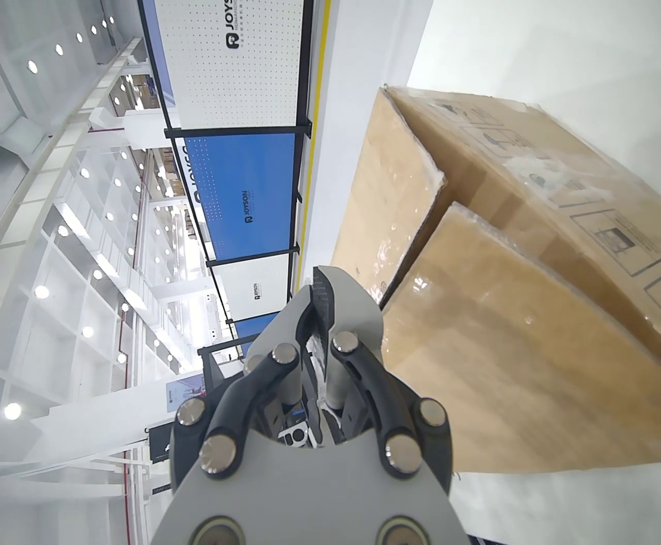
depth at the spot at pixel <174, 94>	1.7 meters
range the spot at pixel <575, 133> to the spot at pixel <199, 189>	2.4 meters
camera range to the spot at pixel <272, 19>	1.5 meters
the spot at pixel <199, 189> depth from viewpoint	2.2 meters
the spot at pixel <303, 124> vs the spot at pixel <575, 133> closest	the spot at pixel <575, 133>
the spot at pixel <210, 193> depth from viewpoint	2.2 meters
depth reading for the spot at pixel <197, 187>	2.1 meters
